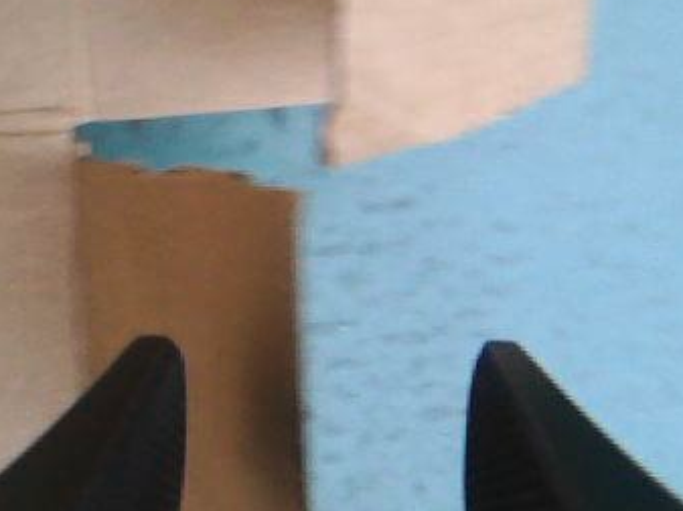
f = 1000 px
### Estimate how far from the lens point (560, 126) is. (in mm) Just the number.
203

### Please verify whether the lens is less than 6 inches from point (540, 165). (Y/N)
N

